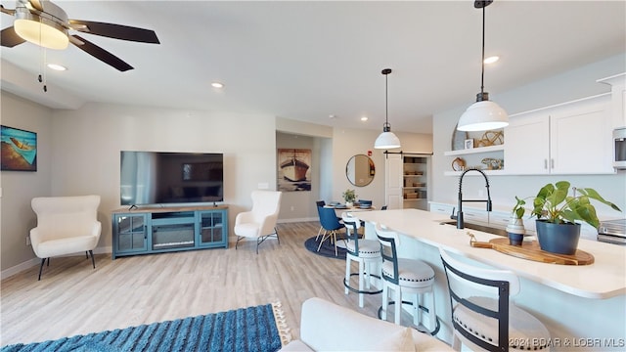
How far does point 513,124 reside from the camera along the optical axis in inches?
129

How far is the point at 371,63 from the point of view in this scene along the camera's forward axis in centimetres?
261

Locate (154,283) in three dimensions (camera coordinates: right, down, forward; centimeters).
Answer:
(-193, 130, 295)

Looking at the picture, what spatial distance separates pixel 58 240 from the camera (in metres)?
3.29

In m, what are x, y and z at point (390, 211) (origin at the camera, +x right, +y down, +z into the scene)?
(0.92, 0.42, 2.86)

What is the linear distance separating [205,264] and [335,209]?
88.5 inches

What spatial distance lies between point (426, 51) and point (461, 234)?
1746 millimetres

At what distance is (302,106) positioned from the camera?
14.1ft

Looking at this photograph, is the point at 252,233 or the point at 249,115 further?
the point at 249,115

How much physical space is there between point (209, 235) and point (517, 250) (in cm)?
423

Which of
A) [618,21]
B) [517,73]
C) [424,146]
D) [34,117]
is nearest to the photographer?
[618,21]

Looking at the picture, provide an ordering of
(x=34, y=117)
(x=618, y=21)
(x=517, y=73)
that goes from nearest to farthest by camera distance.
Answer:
(x=618, y=21) < (x=517, y=73) < (x=34, y=117)

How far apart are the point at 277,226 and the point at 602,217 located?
5.51 metres

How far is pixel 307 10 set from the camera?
1768 millimetres

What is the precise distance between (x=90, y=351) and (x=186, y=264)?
5.87 feet

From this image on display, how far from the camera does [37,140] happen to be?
3582 millimetres

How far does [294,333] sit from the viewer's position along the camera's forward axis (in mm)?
2006

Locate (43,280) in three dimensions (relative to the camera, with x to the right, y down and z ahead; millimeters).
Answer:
(-3341, 1292, 3004)

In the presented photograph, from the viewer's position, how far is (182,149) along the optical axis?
14.8 feet

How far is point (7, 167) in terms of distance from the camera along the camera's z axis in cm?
310

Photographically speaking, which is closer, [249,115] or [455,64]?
[455,64]

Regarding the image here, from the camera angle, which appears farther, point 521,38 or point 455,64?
point 455,64

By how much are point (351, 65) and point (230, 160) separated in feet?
10.2
